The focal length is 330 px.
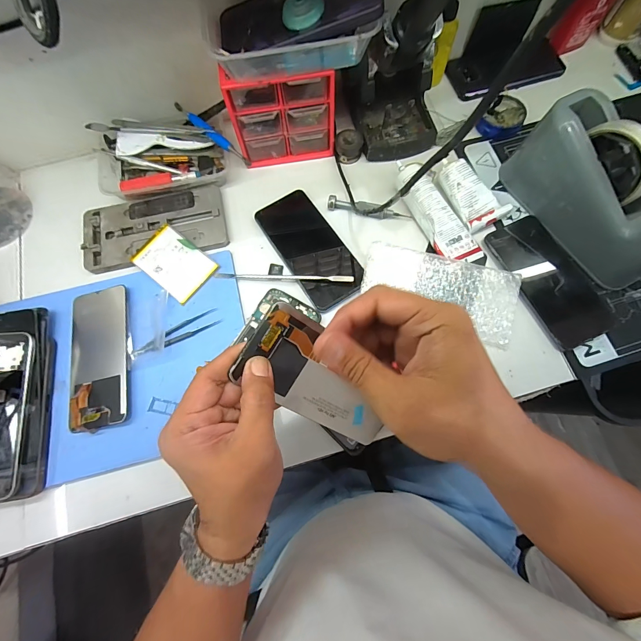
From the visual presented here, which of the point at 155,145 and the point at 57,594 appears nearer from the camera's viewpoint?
the point at 155,145

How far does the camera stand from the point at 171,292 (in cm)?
38.9

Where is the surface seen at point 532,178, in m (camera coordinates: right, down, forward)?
(0.263, -0.176, 0.403)

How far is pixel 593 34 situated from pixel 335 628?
82.8cm

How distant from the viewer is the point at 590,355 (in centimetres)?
36.5

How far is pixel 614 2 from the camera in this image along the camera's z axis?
1.494 feet

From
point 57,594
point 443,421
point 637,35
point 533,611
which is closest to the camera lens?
point 443,421

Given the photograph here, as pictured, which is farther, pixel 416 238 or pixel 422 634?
pixel 416 238

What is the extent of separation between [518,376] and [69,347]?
0.51 metres

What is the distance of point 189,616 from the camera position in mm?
242

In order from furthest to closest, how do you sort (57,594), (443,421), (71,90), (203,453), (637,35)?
1. (57,594)
2. (637,35)
3. (71,90)
4. (203,453)
5. (443,421)

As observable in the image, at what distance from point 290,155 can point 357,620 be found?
0.50 metres

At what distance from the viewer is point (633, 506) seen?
23.5 centimetres

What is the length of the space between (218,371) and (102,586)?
1312mm

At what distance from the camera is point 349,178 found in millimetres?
436

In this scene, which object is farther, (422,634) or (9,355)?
(9,355)

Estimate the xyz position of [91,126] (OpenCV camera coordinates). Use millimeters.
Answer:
(-296, -251, 420)

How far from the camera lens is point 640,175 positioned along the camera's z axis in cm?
31.9

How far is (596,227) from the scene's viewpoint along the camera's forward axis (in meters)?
0.36

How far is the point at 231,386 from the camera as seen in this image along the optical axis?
0.793ft

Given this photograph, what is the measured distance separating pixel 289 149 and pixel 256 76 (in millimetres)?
110

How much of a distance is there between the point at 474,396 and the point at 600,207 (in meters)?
0.33

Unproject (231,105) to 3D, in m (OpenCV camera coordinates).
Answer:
(-0.101, -0.244, 0.369)
